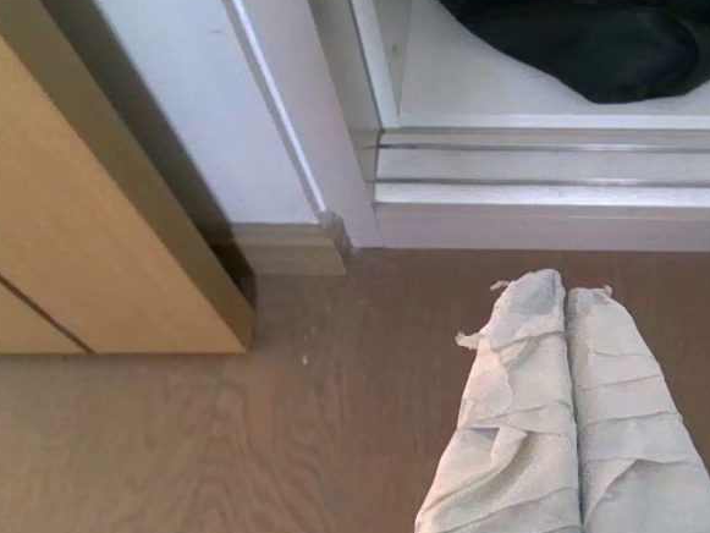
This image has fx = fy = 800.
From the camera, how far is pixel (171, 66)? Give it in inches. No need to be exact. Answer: 23 inches.
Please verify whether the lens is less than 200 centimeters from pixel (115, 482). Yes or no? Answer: Yes.
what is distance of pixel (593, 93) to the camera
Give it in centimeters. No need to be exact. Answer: 74 centimeters.
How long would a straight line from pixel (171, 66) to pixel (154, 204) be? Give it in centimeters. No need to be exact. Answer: 10 centimeters.
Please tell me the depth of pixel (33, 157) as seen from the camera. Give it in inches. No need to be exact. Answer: 20 inches.
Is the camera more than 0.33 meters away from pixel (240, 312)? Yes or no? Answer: Yes.
